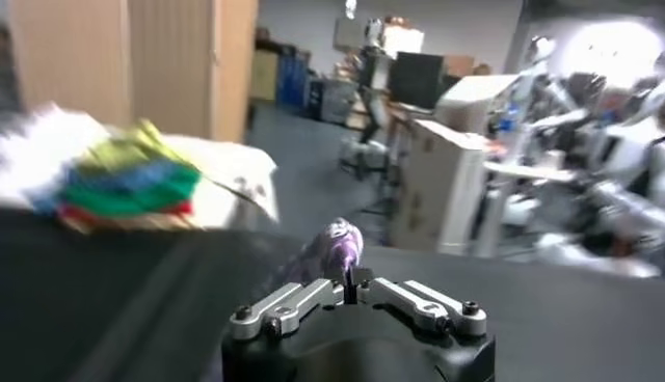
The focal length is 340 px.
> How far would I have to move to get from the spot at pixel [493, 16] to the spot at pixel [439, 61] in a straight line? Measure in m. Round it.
4.4
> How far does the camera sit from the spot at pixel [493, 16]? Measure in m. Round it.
5.5
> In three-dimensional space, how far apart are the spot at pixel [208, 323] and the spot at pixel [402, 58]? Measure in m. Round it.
2.2
